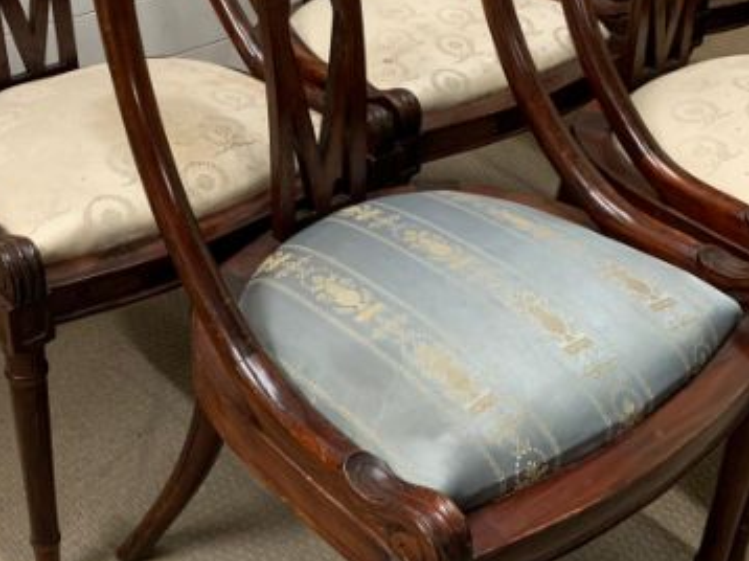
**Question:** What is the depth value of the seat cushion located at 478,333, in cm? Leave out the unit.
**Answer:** 134.2

